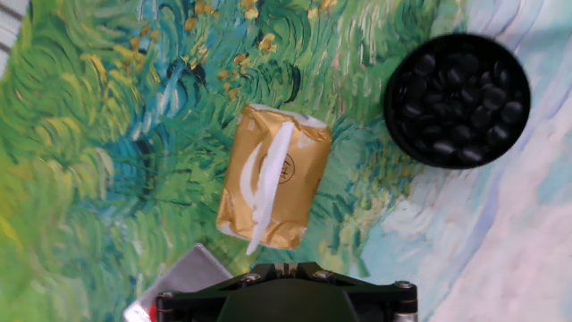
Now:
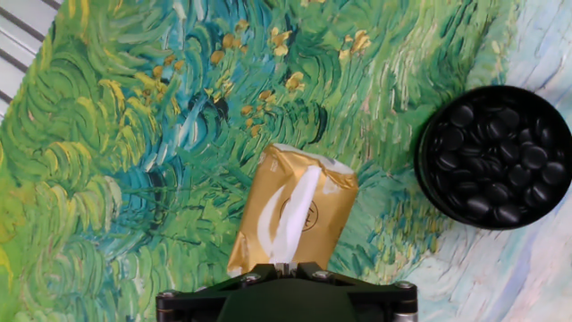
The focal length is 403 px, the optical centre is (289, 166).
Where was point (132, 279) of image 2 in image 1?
[131, 242]
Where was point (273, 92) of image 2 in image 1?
[247, 55]
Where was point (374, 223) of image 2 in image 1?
[351, 173]
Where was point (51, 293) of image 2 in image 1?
[58, 261]
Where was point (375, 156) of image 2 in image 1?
[348, 111]
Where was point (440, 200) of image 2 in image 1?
[407, 146]
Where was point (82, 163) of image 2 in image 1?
[73, 136]
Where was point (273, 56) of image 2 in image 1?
[245, 20]
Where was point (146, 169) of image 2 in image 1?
[133, 138]
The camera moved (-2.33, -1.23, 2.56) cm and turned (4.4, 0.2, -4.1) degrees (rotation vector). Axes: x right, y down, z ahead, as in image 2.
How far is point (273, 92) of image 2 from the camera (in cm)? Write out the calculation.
Match in image 1: (247, 55)
Lens distortion: small
With the camera's turn undone = (247, 55) rotated by (-4.4, -0.2, 4.1) degrees = (253, 85)
Shift in x = 253 - 273 = -20 px
Pixels from centre = 253 - 289 = -36 px
Depth = (focal length * move right - pixels from centre * move ahead) / shift = (403 * (-2.33) - (-36) * 2.56) / (-20) = (-938.99 - (-92.16)) / (-20) = -846.83 / (-20) = 42.3 cm
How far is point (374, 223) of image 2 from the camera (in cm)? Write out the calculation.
Match in image 1: (351, 173)
Lens distortion: small
With the camera's turn undone = (351, 173) rotated by (-4.4, -0.2, 4.1) degrees = (348, 208)
Shift in x = 348 - 374 = -26 px
Pixels from centre = 348 - 289 = 59 px
Depth = (focal length * move right - pixels from centre * move ahead) / shift = (403 * (-2.33) - 59 * 2.56) / (-26) = (-938.99 - 151.04) / (-26) = -1090.03 / (-26) = 41.9 cm
